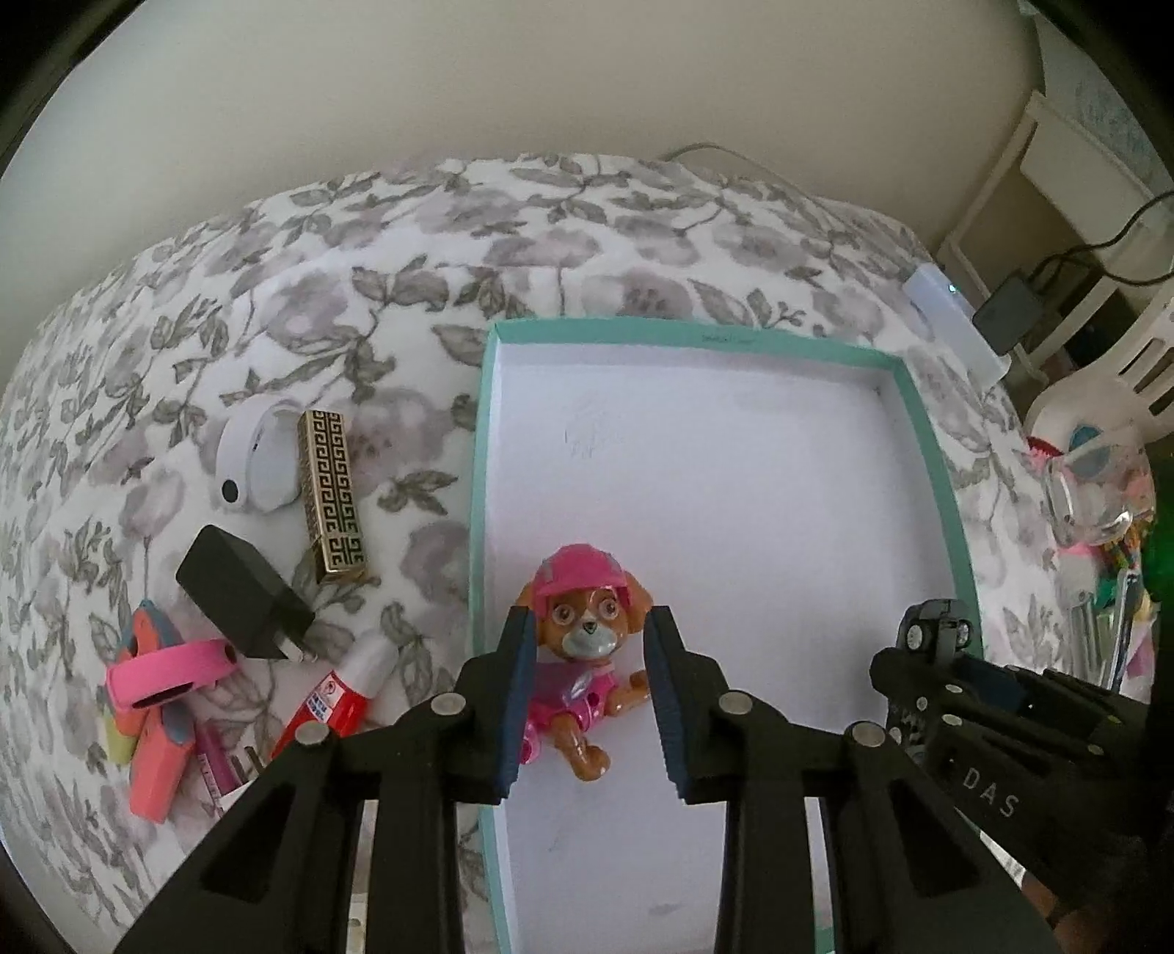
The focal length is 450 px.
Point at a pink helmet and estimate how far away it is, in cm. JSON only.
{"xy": [577, 568], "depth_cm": 14.4}
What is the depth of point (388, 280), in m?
0.235
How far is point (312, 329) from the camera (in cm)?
21.9
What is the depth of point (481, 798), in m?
0.063
